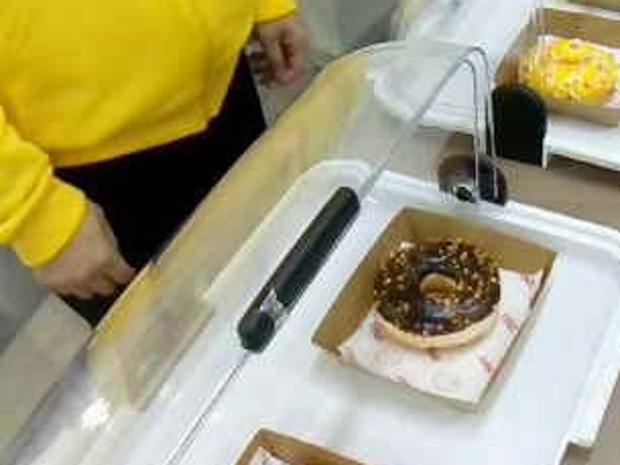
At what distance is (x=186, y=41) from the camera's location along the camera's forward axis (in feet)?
2.021

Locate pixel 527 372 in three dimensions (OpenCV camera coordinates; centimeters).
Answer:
(14.9, 9.7, 48.2)

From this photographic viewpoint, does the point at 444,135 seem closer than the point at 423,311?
No

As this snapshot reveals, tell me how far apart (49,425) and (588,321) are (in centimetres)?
38.7

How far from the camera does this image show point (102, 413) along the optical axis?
0.492 metres

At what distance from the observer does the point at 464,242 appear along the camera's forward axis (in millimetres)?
552

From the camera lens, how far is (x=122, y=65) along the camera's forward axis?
59.9 cm

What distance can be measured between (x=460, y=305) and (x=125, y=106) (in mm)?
336

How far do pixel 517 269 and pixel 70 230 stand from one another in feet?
1.206

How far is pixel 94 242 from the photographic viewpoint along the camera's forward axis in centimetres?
62.2

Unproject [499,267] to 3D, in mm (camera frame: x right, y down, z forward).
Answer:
(143, 26, 545)

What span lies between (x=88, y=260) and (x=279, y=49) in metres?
0.290

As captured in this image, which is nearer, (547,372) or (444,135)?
(547,372)

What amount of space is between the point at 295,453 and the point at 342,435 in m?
0.040

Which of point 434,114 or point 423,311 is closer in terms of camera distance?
point 423,311

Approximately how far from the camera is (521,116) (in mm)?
600

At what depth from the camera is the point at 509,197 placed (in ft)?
1.988

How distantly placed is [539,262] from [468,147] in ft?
0.561

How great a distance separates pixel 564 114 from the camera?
641 millimetres

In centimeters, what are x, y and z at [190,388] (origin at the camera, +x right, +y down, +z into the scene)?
(-9.1, 11.5, 53.5)

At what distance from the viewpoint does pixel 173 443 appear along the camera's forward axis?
1.661ft
